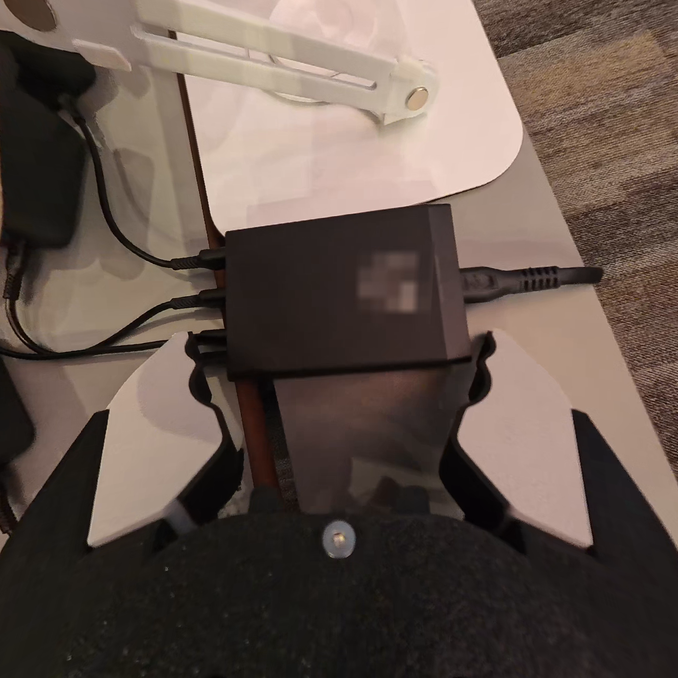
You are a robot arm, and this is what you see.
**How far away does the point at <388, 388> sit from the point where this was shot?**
13.8 cm

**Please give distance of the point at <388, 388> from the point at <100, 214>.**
19.7 cm

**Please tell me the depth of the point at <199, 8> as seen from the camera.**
8.6 cm

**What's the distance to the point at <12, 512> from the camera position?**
14.2 cm

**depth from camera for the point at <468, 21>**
15.5 cm

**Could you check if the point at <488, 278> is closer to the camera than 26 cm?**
Yep

